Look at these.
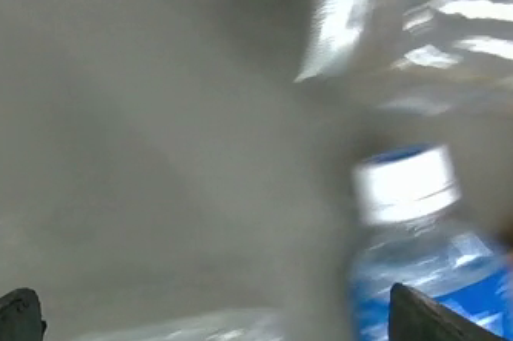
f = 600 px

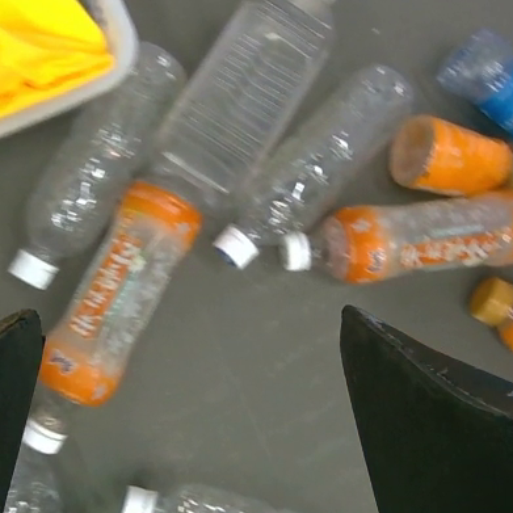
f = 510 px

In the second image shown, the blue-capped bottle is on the right.
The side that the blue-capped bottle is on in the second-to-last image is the right.
